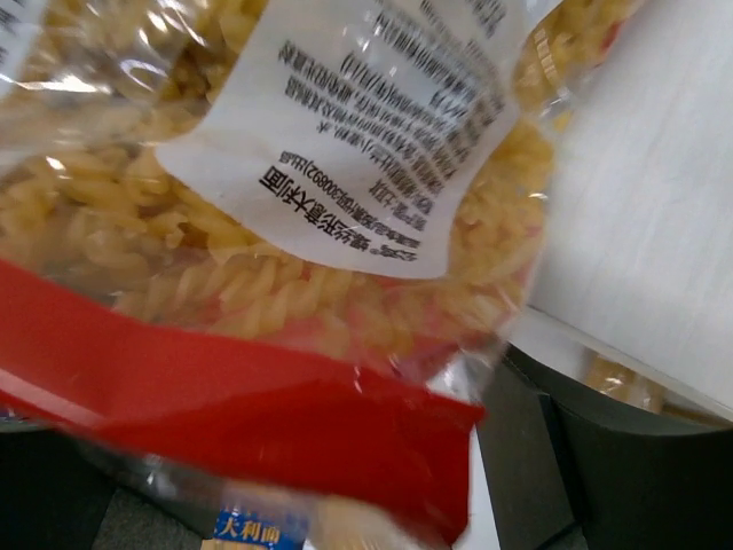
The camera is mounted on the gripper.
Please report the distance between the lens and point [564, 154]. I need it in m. 0.135
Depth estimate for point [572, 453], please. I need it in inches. 2.7
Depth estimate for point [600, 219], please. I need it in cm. 13.5
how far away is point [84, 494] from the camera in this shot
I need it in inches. 2.5
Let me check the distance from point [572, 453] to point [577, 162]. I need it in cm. 9.6
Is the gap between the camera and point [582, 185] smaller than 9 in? yes
